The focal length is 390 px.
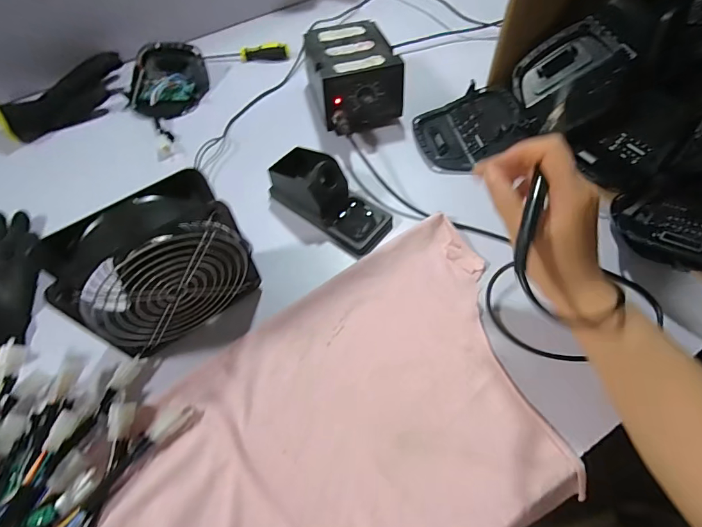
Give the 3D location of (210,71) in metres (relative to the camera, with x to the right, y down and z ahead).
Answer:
(-0.231, -0.316, 0.647)

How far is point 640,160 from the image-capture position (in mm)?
479

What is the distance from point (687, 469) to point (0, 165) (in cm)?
84.9

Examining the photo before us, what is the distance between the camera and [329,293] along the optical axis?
437 mm

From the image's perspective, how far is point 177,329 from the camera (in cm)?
39.2

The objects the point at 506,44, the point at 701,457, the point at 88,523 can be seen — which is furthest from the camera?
the point at 506,44

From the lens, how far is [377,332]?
409 mm

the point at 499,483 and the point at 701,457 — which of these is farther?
the point at 499,483

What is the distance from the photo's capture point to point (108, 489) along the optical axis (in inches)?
13.29

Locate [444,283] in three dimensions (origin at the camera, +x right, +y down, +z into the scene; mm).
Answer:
(104, 22, 437)

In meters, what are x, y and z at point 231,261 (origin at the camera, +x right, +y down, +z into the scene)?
(-0.115, -0.002, 0.378)

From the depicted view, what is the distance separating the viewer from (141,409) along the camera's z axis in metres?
0.370

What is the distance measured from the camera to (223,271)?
37.9 cm

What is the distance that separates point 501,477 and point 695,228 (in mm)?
336

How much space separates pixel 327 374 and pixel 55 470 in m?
0.242

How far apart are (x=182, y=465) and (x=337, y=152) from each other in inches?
16.39

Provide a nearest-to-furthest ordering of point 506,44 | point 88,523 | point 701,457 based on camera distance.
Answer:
point 701,457 → point 88,523 → point 506,44

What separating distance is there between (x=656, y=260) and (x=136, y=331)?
1.763 feet

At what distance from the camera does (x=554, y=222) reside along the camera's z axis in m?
0.298

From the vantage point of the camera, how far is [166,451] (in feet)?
1.161

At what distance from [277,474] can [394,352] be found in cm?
15.3

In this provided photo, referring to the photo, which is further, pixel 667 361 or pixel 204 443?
pixel 204 443

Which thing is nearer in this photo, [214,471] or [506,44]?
[214,471]
